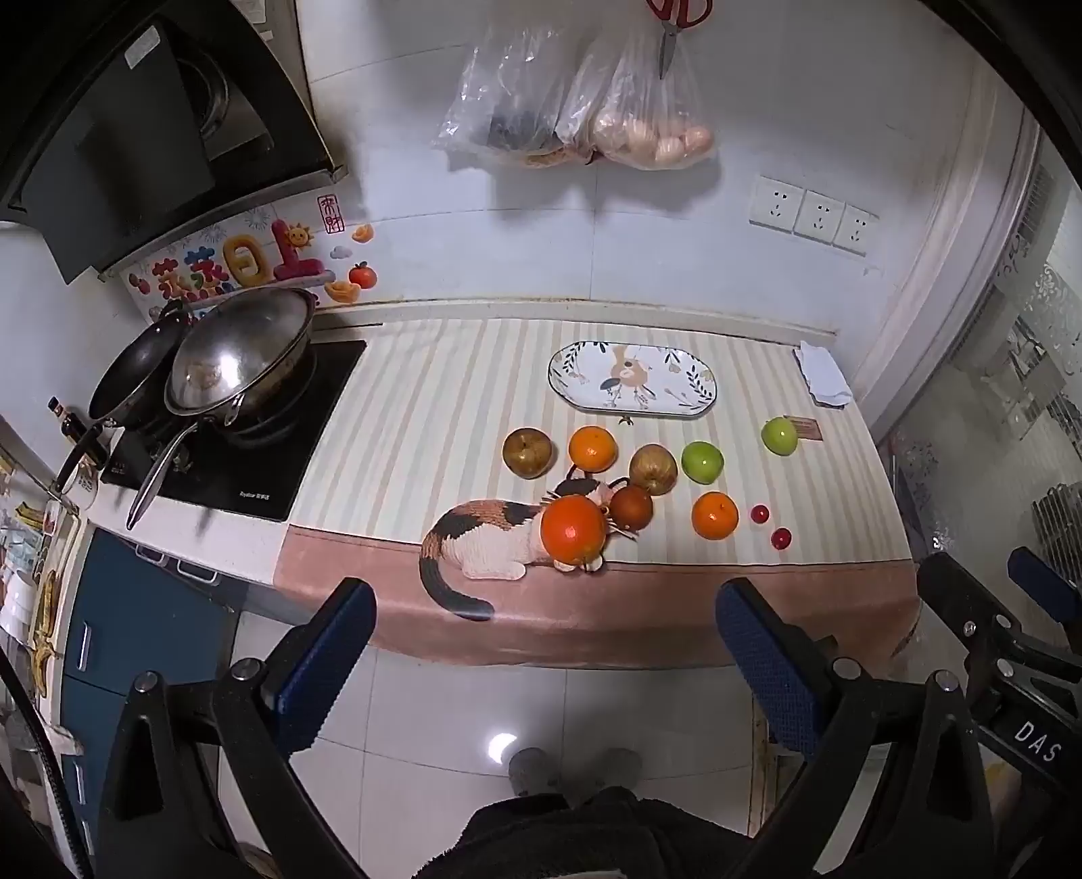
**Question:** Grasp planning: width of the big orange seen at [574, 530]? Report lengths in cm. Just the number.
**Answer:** 7.7

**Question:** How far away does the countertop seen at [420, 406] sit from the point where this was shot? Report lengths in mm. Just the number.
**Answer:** 645

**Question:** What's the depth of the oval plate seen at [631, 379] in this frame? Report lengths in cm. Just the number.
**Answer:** 66.5

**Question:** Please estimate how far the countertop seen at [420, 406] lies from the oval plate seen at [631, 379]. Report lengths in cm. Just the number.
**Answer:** 34.6

